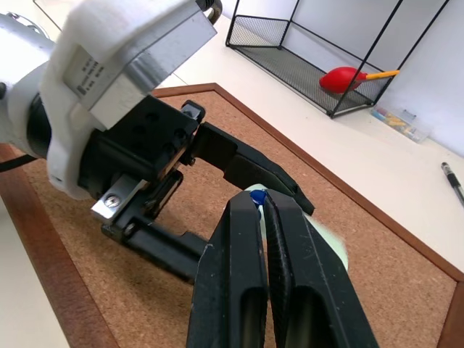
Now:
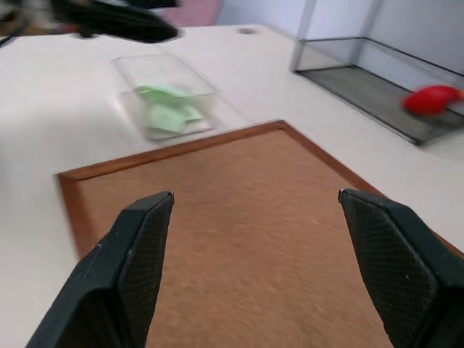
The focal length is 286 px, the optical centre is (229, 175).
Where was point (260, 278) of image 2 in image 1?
[195, 205]
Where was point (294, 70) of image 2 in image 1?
[228, 44]
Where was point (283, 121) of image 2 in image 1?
[215, 83]
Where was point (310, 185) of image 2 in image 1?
[240, 137]
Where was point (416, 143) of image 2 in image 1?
[330, 115]
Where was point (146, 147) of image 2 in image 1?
hidden
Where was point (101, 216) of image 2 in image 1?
hidden
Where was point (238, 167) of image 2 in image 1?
hidden
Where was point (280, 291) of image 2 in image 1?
[213, 215]
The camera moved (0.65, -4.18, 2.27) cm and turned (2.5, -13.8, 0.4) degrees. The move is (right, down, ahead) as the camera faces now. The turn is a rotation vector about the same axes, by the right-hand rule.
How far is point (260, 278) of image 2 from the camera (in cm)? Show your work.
Same point in image 1: (195, 205)
Lens distortion: small
Without the rotation = (195, 205) rotated by (-2.5, 13.8, -0.4) degrees = (264, 218)
Disparity in y = 218 - 278 = -60 px
Pixels from centre = 218 - 175 = 43 px
Depth = (focal length * move down - pixels from centre * move ahead) / disparity = (286 * (-4.18) - 43 * 2.27) / (-60) = (-1195.48 - 97.61) / (-60) = -1293.09 / (-60) = 21.6 cm
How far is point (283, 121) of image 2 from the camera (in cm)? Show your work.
Same point in image 1: (215, 83)
Lens distortion: small
Without the rotation = (215, 83) rotated by (-2.5, 13.8, -0.4) degrees = (284, 95)
Disparity in y = 95 - 121 = -26 px
Pixels from centre = 95 - 175 = -80 px
Depth = (focal length * move down - pixels from centre * move ahead) / disparity = (286 * (-4.18) - (-80) * 2.27) / (-26) = (-1195.48 - (-181.6)) / (-26) = -1013.88 / (-26) = 39.0 cm
